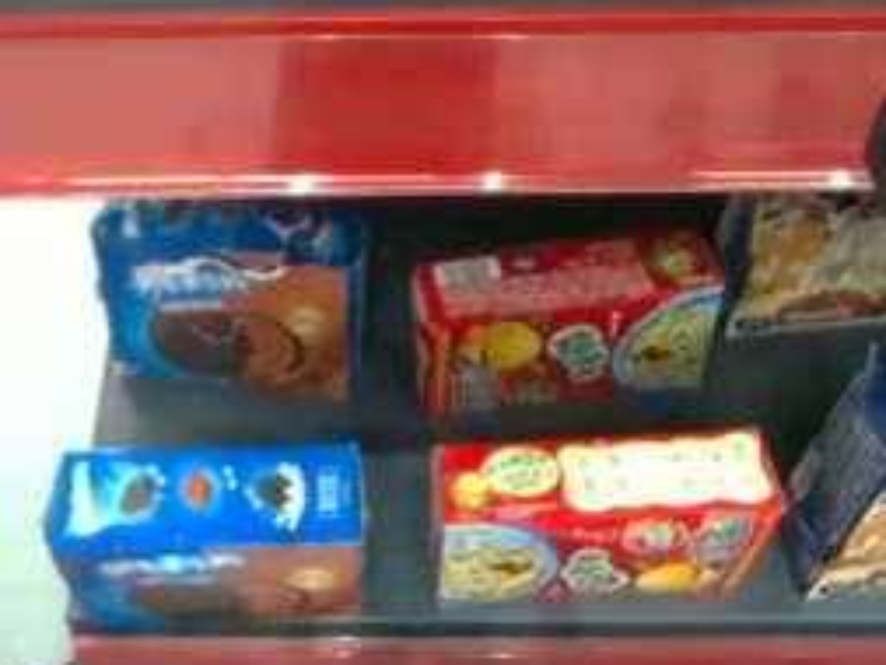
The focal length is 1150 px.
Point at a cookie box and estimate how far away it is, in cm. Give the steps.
Pixel: (204, 537)
Endpoints: (50, 542), (362, 533)
Span in pixels = √((362 - 50)² + (542 - 533)²) = 312 px
Real span ≈ 12.9 cm
Depth = focal length · real span / span in pixels = 1150 · 12.9 / 312 = 47.5 cm
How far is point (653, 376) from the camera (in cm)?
56.5
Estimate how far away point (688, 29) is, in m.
0.23
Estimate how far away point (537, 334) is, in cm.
53.0
